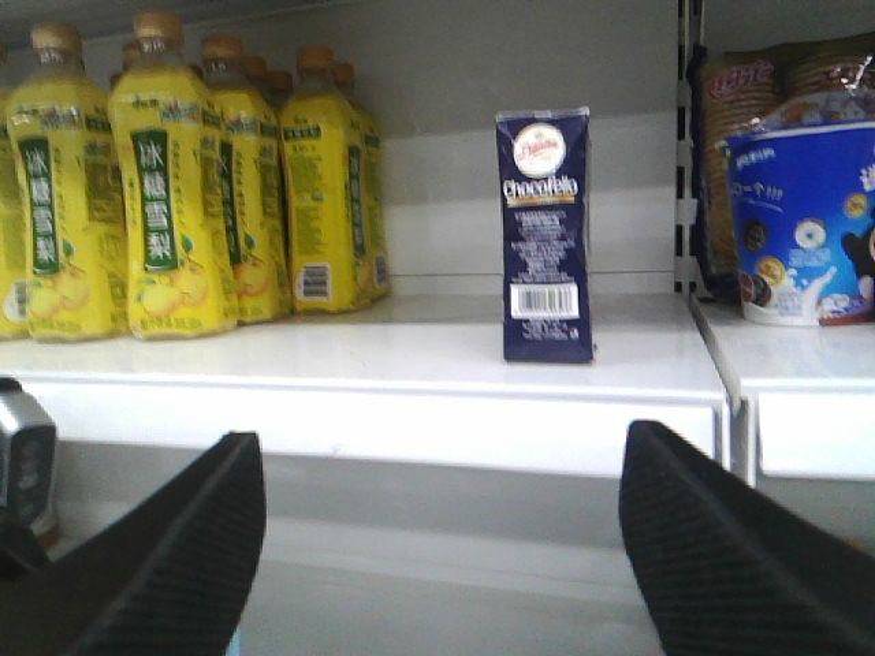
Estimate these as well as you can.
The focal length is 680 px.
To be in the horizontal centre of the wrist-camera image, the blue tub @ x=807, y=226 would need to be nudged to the left.
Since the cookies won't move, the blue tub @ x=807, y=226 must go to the left in the image to meet it.
